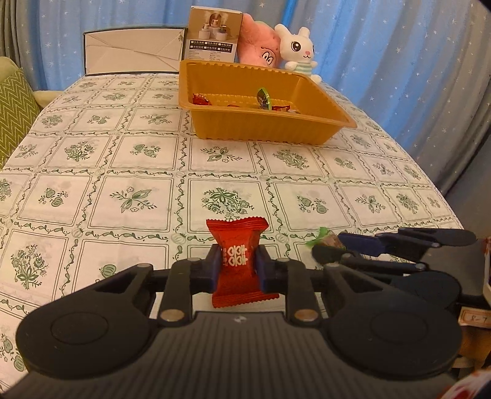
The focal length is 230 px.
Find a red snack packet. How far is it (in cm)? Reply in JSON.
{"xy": [238, 261], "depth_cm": 13.5}
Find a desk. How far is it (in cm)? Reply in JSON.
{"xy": [123, 160], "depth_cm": 25.5}
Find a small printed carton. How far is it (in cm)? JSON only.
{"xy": [215, 34], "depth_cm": 46.9}
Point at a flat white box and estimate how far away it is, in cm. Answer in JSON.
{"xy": [132, 52], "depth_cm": 44.2}
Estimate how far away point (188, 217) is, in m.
0.218
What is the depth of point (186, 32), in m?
0.447
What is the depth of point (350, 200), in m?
0.280
